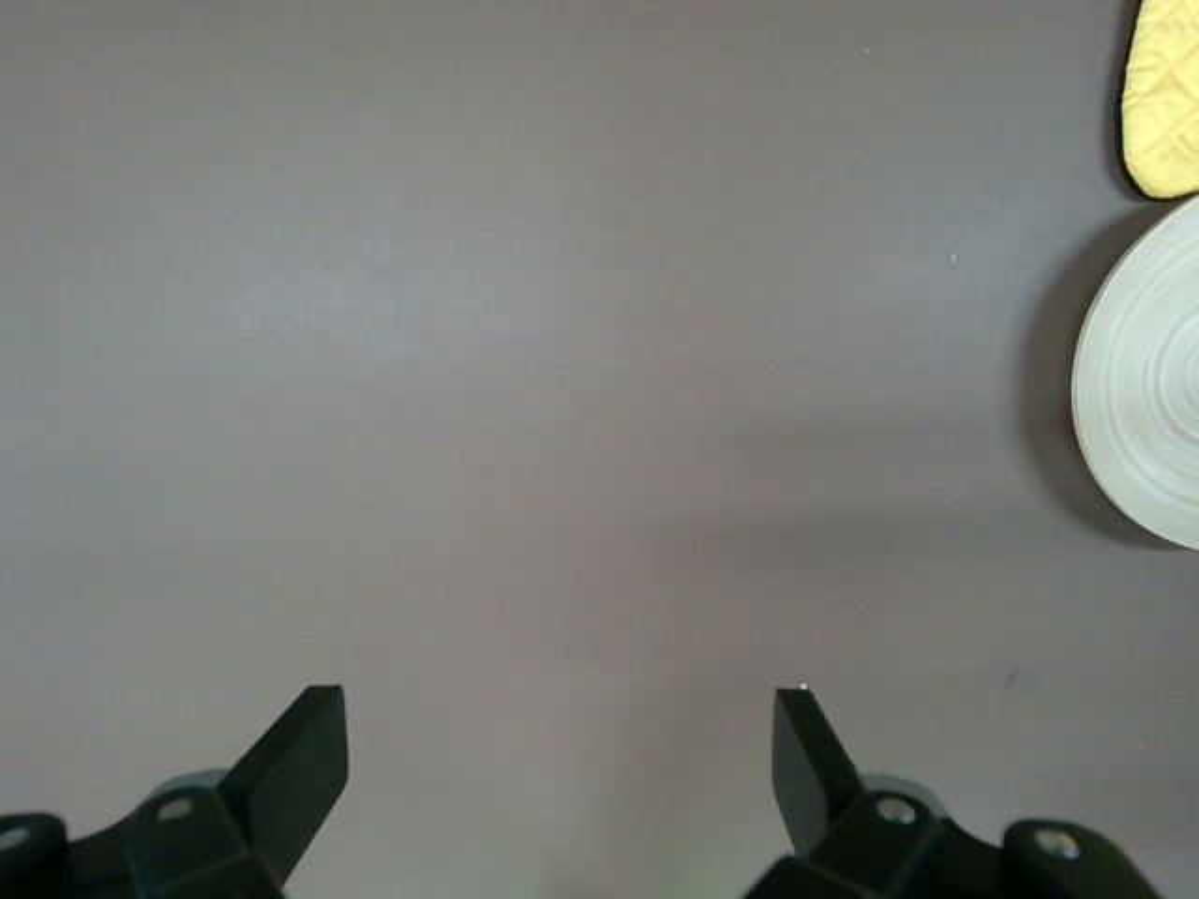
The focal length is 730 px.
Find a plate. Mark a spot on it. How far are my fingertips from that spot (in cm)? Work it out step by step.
Where the fingertips would meet: at (559, 732), depth ≈ 16.4 cm
Plate: at (1134, 388), depth ≈ 59.3 cm
Forward = object depth - fingertip depth = 59.3 - 16.4 = 42.9 cm
Right of the fingertips ≈ 44.7 cm
Down from the fingertips ≈ -11.9 cm
Distance = √(forward² + right² + down²) = √(42.9² + 44.7² + (-11.9)²) = 63.1 cm
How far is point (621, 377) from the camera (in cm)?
61.4
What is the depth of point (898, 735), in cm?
66.1
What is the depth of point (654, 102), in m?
0.583
